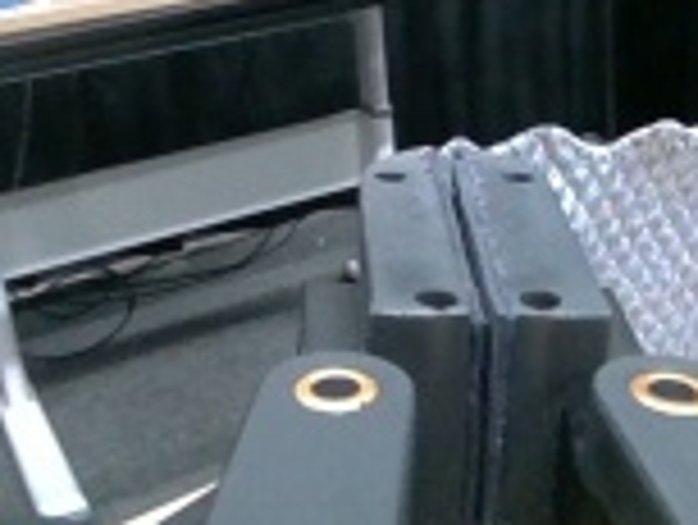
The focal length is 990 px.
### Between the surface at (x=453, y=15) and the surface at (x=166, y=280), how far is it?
3.0 ft

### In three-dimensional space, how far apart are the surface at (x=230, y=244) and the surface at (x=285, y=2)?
3.9 ft

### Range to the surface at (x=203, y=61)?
6.7 ft

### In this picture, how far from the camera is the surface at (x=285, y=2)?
3.6 ft

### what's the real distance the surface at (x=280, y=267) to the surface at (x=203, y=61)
1.5 ft

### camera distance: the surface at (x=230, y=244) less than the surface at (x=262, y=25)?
no

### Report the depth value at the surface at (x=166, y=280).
6.9 ft

